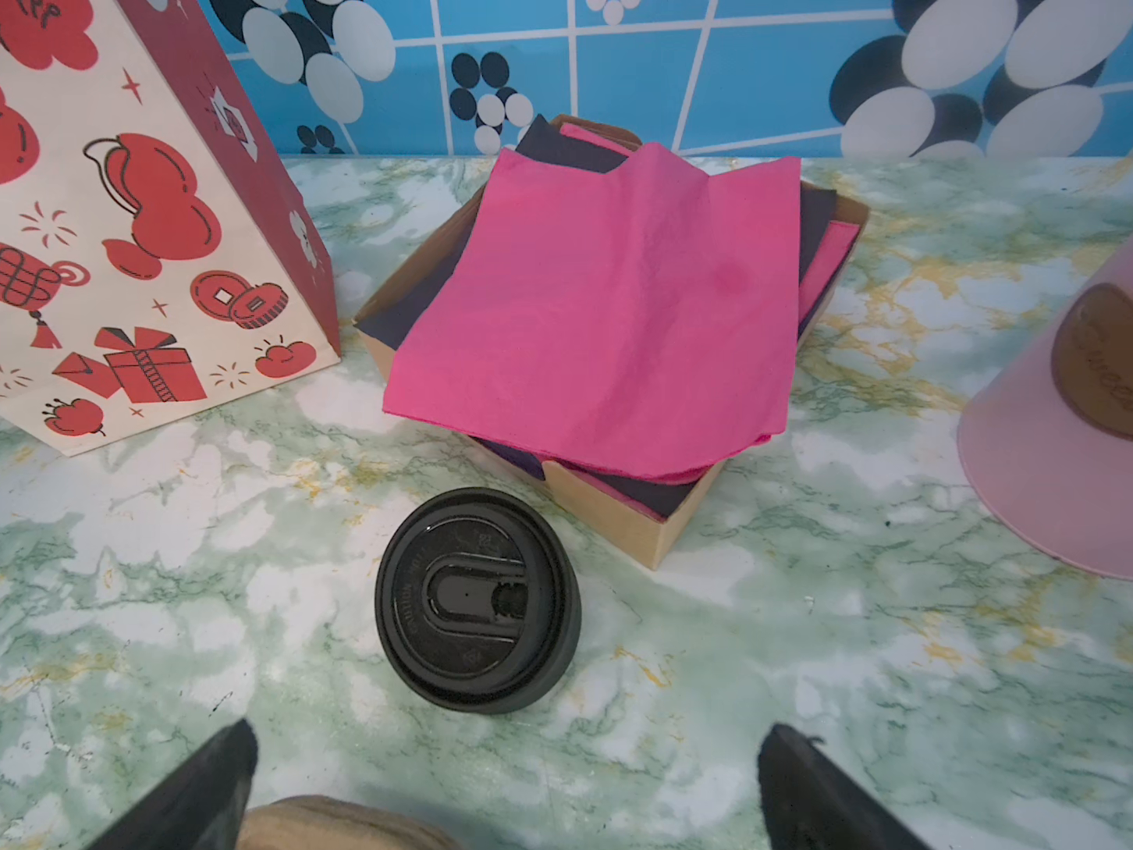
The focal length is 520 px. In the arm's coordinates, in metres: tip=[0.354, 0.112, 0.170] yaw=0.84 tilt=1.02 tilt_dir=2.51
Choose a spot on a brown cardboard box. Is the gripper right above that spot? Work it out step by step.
Brown cardboard box: pixel (641, 535)
Spot straight below the gripper: (555, 777)
Gap right in the picture ≈ 0.046 m
Gap up in the picture ≈ 0.087 m
Picture right, in the arm's axes = (cos(yaw), sin(yaw)) = (cos(0.84), sin(0.84)) = (0.667, 0.745)
Picture up, in the arm's axes = (-sin(yaw), cos(yaw)) = (-0.745, 0.667)
Move = gap right × picture right + gap up × picture up = 0.046 × (0.667, 0.745) + 0.087 × (-0.745, 0.667) = (-0.034, 0.092) m
Target = tip + move = (0.354, 0.112) + (-0.034, 0.092) = (0.320, 0.204) m
Length of the move = √((-0.034)² + 0.092²) = 0.098 m
Lined up (within 0.02 m)? 0.098 ≥ 0.02, so no
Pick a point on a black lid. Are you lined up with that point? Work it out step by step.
Black lid: pixel (479, 596)
Spot straight below the gripper: (555, 777)
Gap right in the picture ≈ -0.024 m
Gap up in the picture ≈ 0.059 m
Picture right, in the arm's axes = (cos(yaw), sin(yaw)) = (cos(0.84), sin(0.84)) = (0.667, 0.745)
Picture up, in the arm's axes = (-sin(yaw), cos(yaw)) = (-0.745, 0.667)
Move = gap right × picture right + gap up × picture up = -0.024 × (0.667, 0.745) + 0.059 × (-0.745, 0.667) = (-0.060, 0.021) m
Target = tip + move = (0.354, 0.112) + (-0.060, 0.021) = (0.294, 0.133) m
Length of the move = √((-0.060)² + 0.021²) = 0.064 m
Lined up (within 0.02 m)? 0.064 ≥ 0.02, so no
